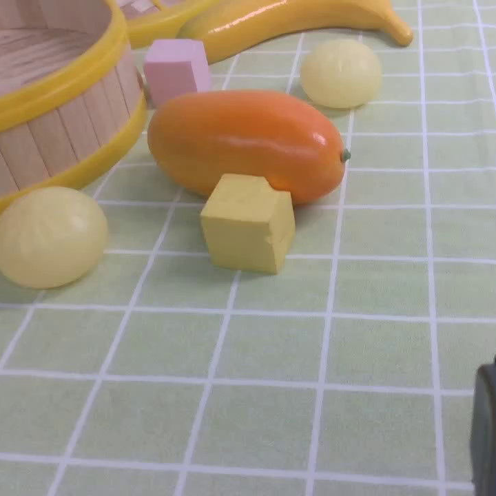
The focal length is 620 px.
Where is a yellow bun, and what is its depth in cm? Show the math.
Pixel: (49, 237)
Edge pixels: (32, 190), (66, 285)
Apparent span = √((66 − 32)² + (285 − 190)²) = 101 px
Real span ≈ 4.9 cm
Distance = focal length × real span / apparent span = 620 × 4.9 / 101 = 30.1 cm
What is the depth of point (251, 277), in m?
0.311
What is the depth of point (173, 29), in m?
0.506
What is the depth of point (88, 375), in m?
0.274
